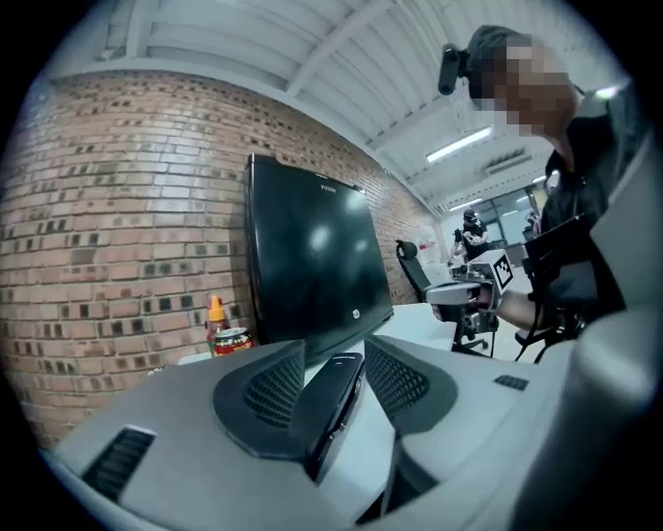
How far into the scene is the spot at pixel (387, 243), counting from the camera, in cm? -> 154.3cm
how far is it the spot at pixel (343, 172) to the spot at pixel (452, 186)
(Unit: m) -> 4.056m
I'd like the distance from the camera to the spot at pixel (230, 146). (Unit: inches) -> 23.6in
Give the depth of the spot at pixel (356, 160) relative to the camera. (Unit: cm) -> 154.2cm
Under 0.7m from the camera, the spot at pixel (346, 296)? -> yes
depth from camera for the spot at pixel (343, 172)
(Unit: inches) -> 49.9in
